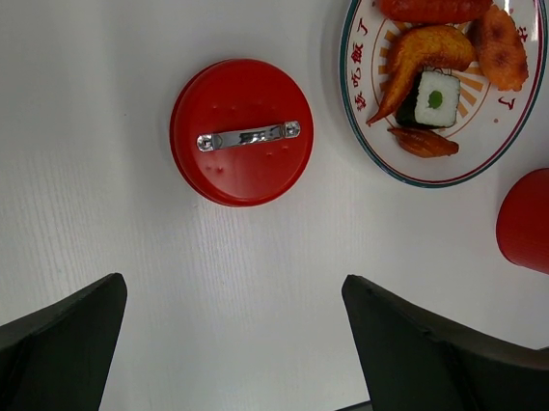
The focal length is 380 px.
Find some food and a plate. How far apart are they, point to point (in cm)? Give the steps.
Food: pixel (503, 58), depth ≈ 31.0 cm
Plate: pixel (492, 116), depth ≈ 33.8 cm
Gap in the image plane ≈ 4.0 cm
Depth gap = 33.8 - 31.0 = 2.8 cm
Straight-line distance = sqrt(gap in the image plane^2 + depth gap^2) = sqrt(4.0^2 + 2.8^2) = 4.9 cm
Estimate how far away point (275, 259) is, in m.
0.325
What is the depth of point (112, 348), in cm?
13.4
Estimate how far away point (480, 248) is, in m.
0.386
